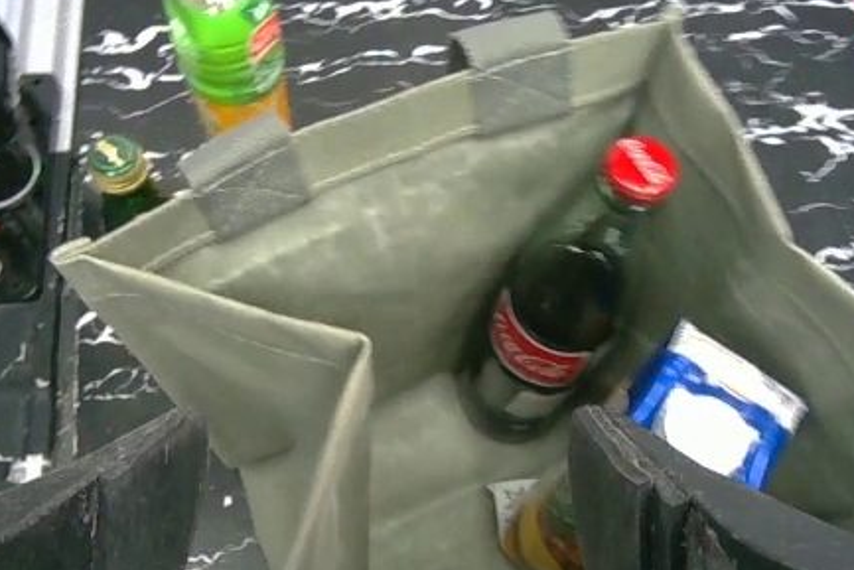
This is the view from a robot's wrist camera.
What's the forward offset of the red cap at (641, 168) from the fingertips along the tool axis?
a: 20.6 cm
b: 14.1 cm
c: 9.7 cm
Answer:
b
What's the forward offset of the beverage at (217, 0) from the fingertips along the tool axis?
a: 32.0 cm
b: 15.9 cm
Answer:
a
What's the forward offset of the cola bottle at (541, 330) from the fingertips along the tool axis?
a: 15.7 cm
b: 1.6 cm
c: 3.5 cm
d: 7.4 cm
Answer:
a
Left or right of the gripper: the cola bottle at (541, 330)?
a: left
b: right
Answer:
b
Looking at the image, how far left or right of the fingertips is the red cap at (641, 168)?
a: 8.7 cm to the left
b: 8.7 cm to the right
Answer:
b
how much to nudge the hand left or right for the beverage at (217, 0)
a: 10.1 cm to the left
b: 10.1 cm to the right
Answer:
a
